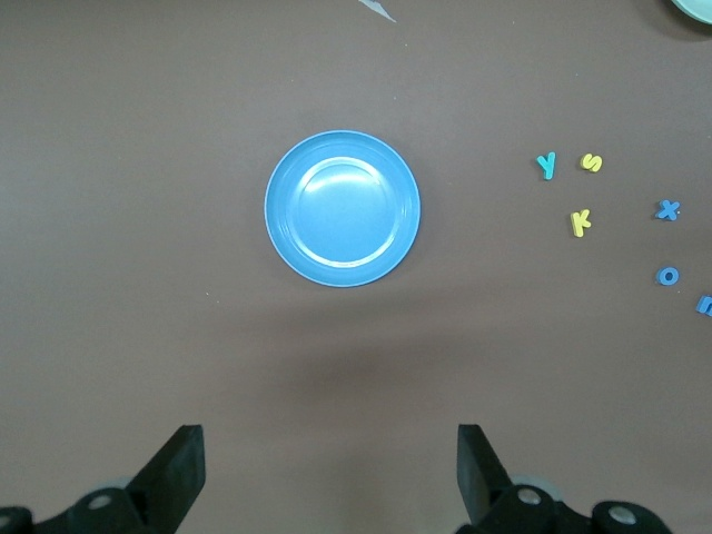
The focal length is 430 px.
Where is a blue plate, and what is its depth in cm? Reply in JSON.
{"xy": [342, 200], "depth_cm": 56.0}
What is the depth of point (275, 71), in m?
0.542
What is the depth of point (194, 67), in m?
0.541
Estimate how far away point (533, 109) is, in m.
0.547
